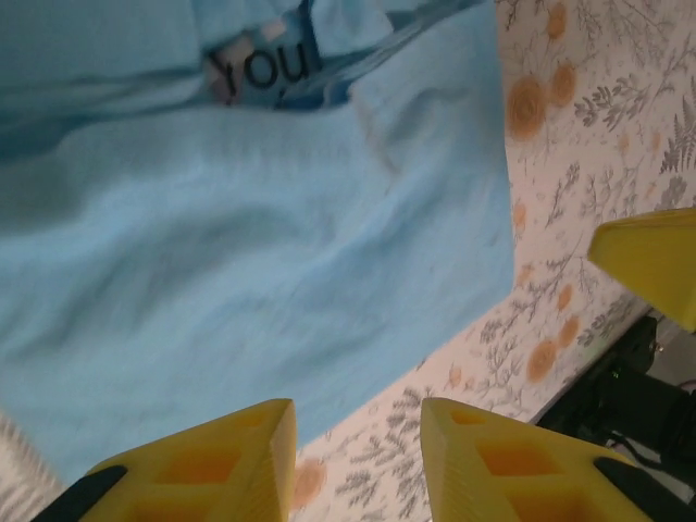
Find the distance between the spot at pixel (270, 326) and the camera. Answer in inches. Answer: 7.5in
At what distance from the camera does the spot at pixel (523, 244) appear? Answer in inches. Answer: 11.5in
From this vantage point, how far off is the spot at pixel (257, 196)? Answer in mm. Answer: 157mm
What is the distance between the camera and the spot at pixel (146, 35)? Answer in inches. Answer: 5.3in
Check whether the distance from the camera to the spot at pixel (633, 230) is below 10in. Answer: yes
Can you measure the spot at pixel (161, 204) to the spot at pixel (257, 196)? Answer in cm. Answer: 3.3cm
